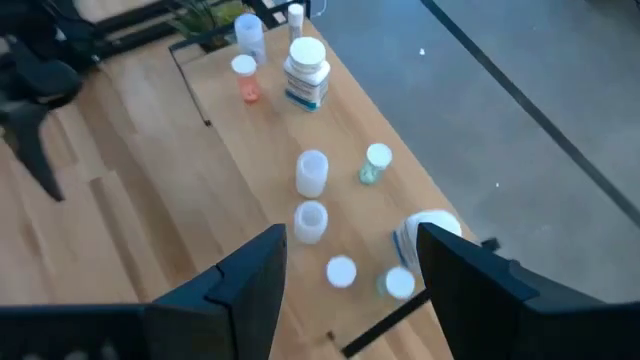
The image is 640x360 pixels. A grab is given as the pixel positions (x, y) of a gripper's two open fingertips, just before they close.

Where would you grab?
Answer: [[274, 68], [337, 73]]

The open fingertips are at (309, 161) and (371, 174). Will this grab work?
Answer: No

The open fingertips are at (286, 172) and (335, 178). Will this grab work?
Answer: Yes

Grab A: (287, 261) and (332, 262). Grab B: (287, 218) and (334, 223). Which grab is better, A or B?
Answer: B

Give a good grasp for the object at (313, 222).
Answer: [[286, 219], [335, 227]]

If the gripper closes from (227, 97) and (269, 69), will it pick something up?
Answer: Yes

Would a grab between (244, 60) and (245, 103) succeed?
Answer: Yes

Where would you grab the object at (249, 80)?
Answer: [[227, 84], [267, 78]]

